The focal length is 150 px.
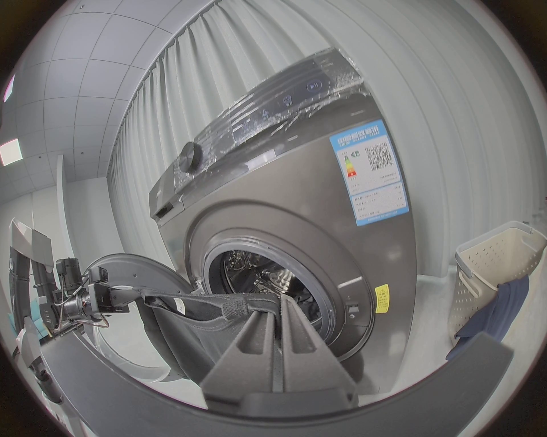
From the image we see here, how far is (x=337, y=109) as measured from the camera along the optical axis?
140mm

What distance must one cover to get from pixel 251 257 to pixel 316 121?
23.93 inches

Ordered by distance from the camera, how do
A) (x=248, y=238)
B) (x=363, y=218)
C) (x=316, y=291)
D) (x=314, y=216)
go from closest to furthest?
(x=363, y=218)
(x=314, y=216)
(x=316, y=291)
(x=248, y=238)

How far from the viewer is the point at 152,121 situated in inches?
42.79

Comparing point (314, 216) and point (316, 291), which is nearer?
point (314, 216)

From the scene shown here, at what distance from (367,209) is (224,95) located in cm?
107.2

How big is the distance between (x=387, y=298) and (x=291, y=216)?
0.188m

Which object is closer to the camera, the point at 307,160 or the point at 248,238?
the point at 307,160

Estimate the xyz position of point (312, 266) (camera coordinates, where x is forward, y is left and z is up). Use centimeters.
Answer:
(21.6, -5.9, -7.4)

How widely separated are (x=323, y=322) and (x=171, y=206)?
0.417 metres

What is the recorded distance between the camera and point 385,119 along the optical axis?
123 mm

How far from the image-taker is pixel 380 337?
0.181 m

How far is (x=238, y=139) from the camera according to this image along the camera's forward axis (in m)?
0.193

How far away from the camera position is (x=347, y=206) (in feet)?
0.544

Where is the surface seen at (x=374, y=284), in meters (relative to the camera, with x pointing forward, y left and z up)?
(0.171, -0.139, -0.092)

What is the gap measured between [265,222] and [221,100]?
99.1cm

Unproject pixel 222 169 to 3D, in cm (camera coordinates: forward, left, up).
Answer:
(22.5, 8.4, 7.9)

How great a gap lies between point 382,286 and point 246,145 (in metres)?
0.275

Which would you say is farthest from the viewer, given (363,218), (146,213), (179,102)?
(146,213)

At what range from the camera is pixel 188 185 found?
26.3cm

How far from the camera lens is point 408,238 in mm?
141

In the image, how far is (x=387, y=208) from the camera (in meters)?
0.146
